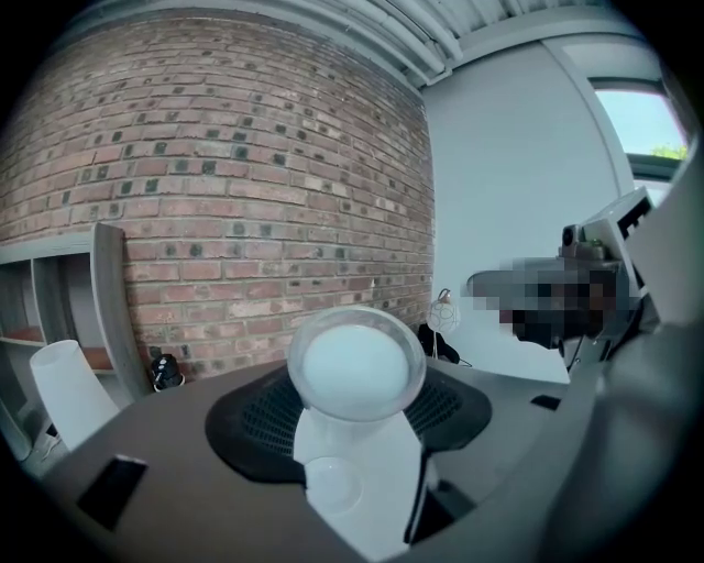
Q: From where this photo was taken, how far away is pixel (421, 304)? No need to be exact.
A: 38 inches
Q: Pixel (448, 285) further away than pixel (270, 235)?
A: Yes
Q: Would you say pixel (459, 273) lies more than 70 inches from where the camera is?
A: No
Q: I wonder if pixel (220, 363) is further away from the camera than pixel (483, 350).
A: No
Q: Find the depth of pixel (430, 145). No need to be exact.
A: 36 inches
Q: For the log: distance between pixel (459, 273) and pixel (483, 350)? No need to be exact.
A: 19 inches
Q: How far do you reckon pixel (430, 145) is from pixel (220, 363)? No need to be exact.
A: 64 inches
